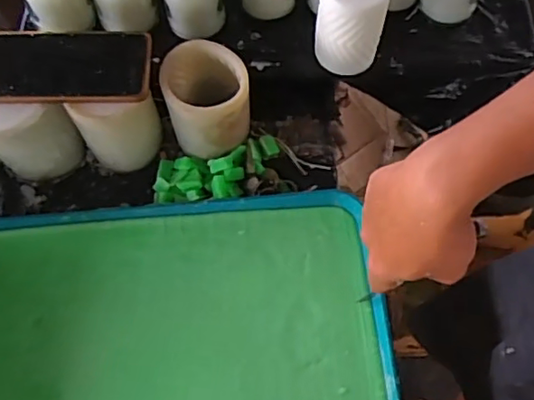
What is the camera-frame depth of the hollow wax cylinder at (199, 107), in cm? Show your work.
Edge pixels: (204, 40), (204, 159)
Actual size across the view ≈ 12.4 cm
Size in the image = 159 - 40 = 119 px
Focal length ≈ 570 px
Depth = focal length · actual size / size in the image = 570 · 12.4 / 119 = 59.4 cm
